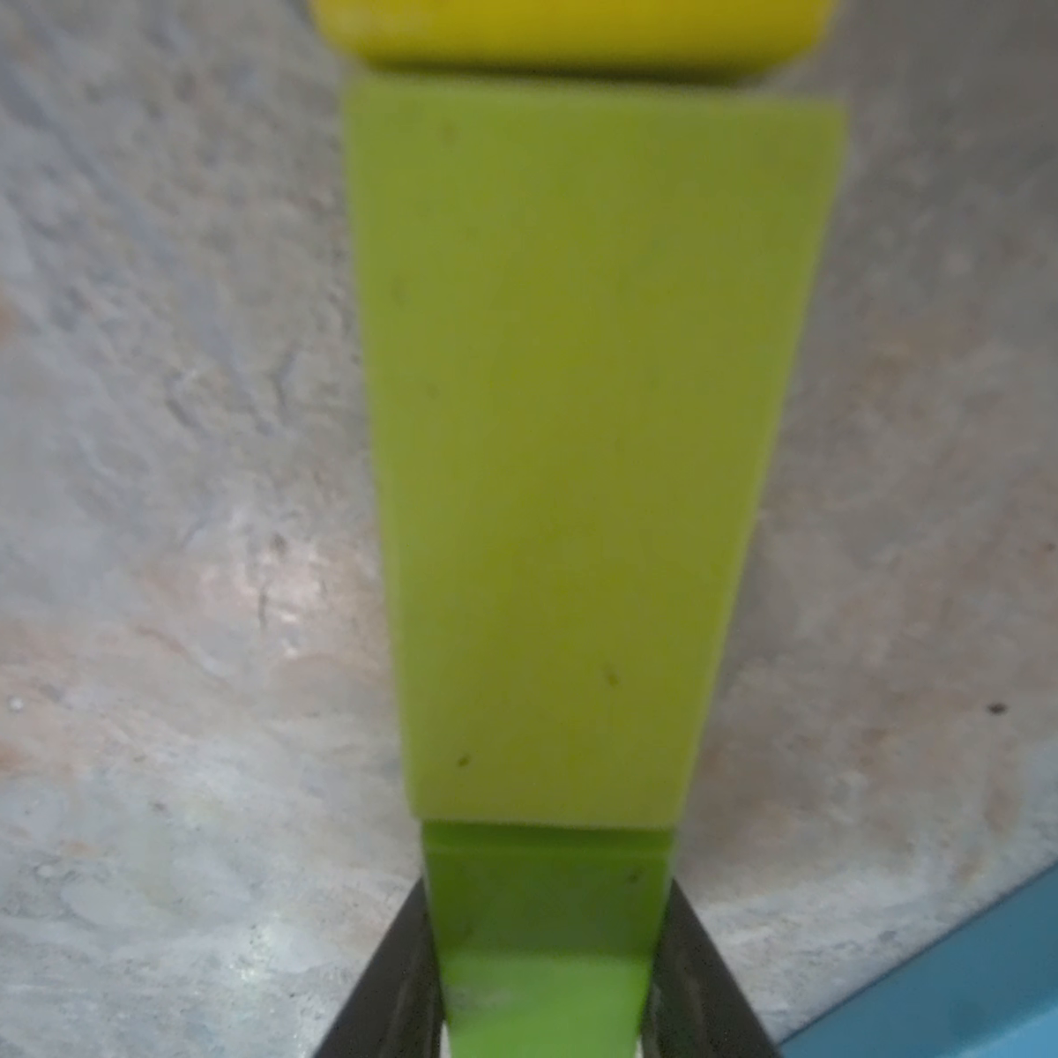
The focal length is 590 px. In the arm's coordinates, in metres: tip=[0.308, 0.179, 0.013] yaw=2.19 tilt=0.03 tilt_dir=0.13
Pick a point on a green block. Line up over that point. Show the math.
Green block: at (547, 944)
Spot straight below the gripper: (545, 899)
Error right in the picture ~ 0.001 m
Error up in the picture ~ 0.014 m, after correcting for the viewing angle (in raw pixels, the point is below the landing spot)
Picture right, in the arm's axes = (cos(yaw), sin(yaw)) = (cos(2.19), sin(2.19)) = (-0.580, 0.814)
Picture up, in the arm's axes = (-sin(yaw), cos(yaw)) = (-0.814, -0.580)
Move = error right * picture right + error up * picture up = 0.001 * (-0.580, 0.814) + 0.014 * (-0.814, -0.580) = (-0.012, -0.007) m
Goal = tip + move = (0.308, 0.179) + (-0.012, -0.007) = (0.296, 0.172) m
Distance to move = sqrt((-0.012)**2 + (-0.007)**2) = 0.014 m
Lined up before the move (within 0.02 m)? 0.014 < 0.02, so yes
